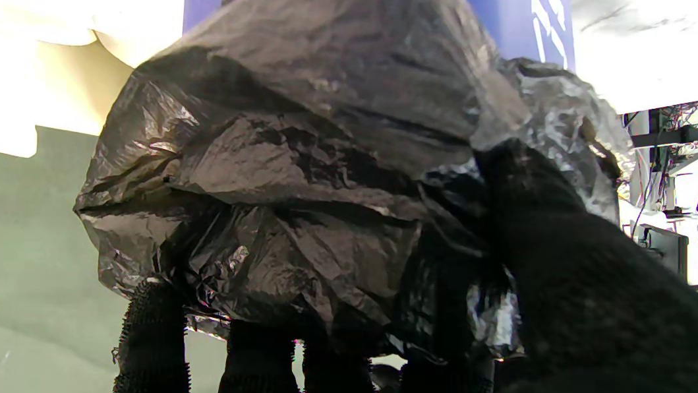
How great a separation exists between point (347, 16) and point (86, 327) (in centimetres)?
54.1

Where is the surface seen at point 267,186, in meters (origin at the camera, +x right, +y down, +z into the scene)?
(-0.019, -0.002, 0.085)

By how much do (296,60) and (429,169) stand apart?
0.038 m

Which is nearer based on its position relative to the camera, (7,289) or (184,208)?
(184,208)

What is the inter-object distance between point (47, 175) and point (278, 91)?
1.640 feet

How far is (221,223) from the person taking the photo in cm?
9.5

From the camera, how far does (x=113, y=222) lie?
0.345 ft

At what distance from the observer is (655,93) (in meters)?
0.669

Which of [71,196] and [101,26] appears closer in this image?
[101,26]

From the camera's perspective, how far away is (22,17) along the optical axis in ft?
1.344

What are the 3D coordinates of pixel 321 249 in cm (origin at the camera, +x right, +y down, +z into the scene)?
(-0.6, 1.3, 8.4)

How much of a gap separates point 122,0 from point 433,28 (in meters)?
0.379

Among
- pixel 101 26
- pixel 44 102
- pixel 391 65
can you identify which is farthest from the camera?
pixel 44 102

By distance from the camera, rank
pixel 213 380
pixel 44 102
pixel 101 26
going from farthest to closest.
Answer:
pixel 213 380, pixel 44 102, pixel 101 26

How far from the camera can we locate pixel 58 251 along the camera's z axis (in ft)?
1.409

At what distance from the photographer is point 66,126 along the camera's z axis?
449 mm

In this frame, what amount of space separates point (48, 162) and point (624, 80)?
84.4cm

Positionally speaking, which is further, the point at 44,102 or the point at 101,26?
the point at 44,102

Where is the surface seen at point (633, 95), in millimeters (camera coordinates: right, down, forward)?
(512, -180, 679)

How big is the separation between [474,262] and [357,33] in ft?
0.188

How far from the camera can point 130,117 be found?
95 mm

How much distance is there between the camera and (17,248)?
1.306 feet

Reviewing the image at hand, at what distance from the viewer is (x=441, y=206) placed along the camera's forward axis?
0.266 feet
